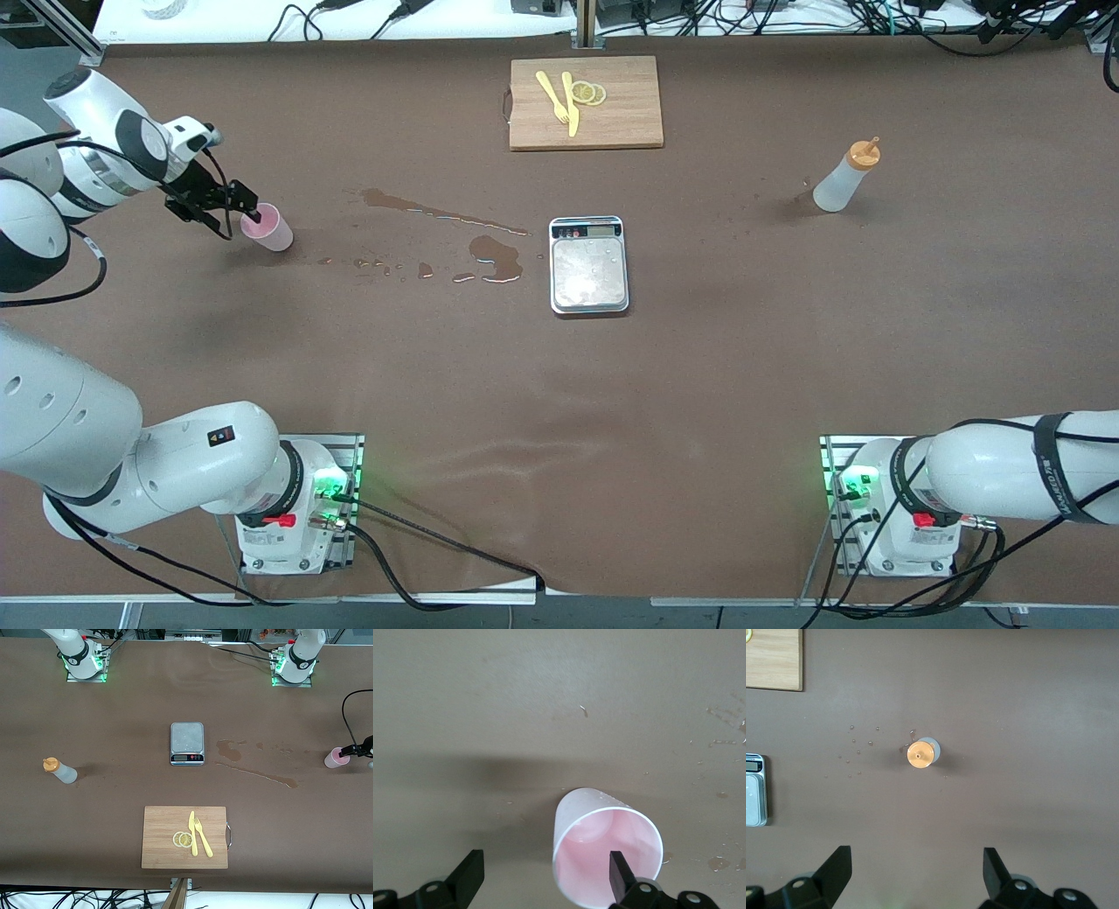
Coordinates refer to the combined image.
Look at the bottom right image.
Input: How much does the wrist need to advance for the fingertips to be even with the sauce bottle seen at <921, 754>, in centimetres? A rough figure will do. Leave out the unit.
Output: 29
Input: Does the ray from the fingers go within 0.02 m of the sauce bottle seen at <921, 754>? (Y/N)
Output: N.
